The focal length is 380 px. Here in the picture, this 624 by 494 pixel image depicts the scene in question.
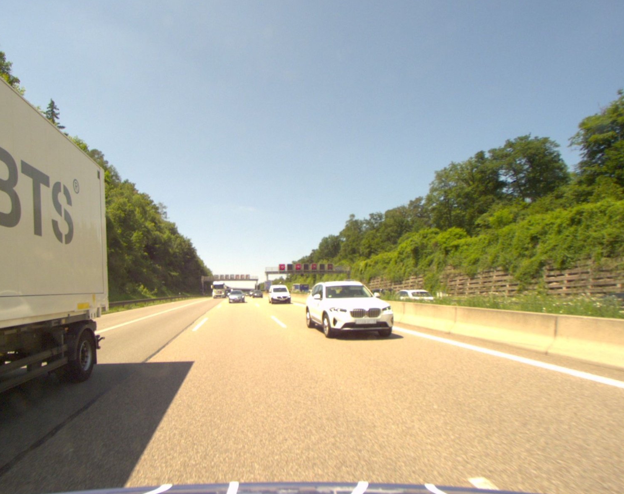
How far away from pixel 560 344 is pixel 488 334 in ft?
6.99

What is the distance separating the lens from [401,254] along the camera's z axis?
2922 inches

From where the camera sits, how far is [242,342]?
11.2 metres

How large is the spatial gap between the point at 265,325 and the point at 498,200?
8465 cm

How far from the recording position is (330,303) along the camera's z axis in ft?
41.9

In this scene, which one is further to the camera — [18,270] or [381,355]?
[381,355]

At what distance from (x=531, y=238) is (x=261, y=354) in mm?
42711

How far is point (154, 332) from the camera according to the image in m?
13.8

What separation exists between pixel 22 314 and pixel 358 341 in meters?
8.96

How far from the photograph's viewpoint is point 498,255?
49268mm

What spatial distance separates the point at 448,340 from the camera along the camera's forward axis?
38.3 ft

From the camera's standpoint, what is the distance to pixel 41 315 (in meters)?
4.40

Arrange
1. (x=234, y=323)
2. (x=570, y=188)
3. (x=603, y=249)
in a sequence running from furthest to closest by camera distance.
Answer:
(x=570, y=188) > (x=603, y=249) > (x=234, y=323)

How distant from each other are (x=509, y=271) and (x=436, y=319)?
124 ft

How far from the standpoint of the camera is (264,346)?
34.5ft

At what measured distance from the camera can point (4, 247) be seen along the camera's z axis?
12.3 feet

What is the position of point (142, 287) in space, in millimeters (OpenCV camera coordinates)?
(-27117, 6347, 55902)

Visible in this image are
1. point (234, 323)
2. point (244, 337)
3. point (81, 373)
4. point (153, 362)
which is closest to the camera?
point (81, 373)

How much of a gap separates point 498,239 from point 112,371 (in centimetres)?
5035

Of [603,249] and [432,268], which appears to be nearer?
[603,249]

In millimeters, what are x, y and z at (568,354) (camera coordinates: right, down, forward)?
(4688, 2111, 8197)

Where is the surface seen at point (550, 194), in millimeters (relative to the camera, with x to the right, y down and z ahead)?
(41731, -8691, 82175)

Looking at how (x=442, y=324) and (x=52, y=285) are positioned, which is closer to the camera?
(x=52, y=285)
